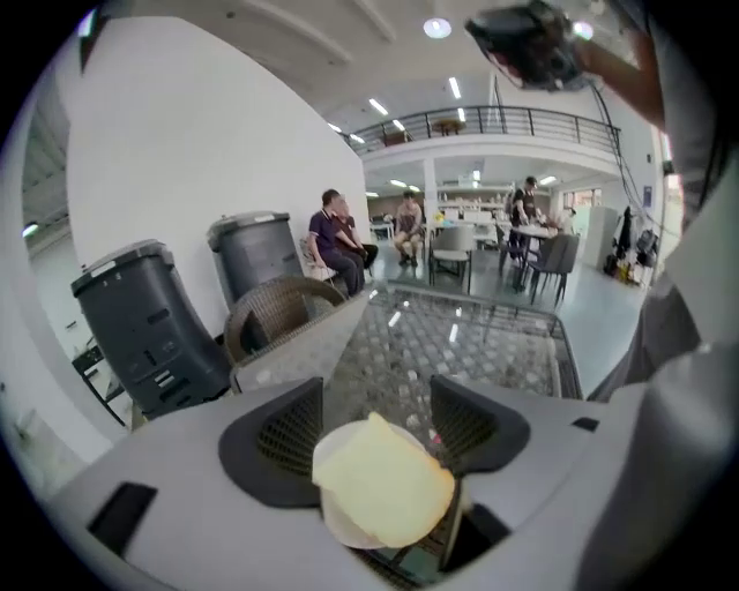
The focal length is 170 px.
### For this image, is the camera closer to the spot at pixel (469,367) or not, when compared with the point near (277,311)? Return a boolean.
True

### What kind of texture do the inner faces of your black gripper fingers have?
A mesh-like grid of small holes

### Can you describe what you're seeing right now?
I'm looking across a glass-topped table in a bright, open indoor space, with a pale yellow item on a round white piece near my gripper, two big dark bins by a white wall, and several people sitting or standing farther back.

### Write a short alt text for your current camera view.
Fisheye view from a gripper facing a glass-topped table in a large room with people in the background.

